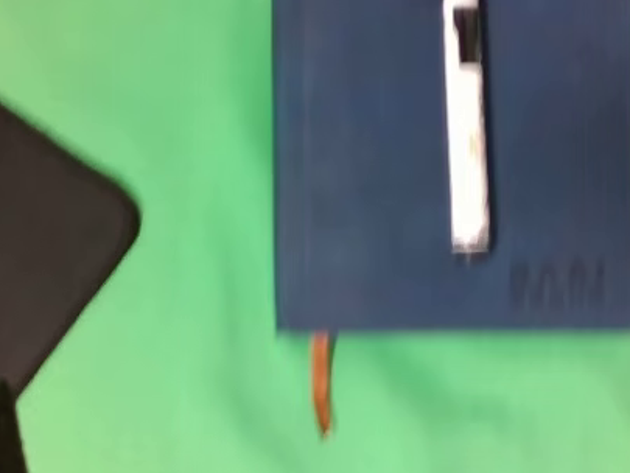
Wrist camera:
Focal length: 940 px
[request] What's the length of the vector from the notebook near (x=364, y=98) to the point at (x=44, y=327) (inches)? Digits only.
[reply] 6.8
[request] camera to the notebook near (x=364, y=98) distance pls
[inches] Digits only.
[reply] 15.9
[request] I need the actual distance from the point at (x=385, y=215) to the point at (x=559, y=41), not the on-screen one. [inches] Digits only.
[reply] 4.3
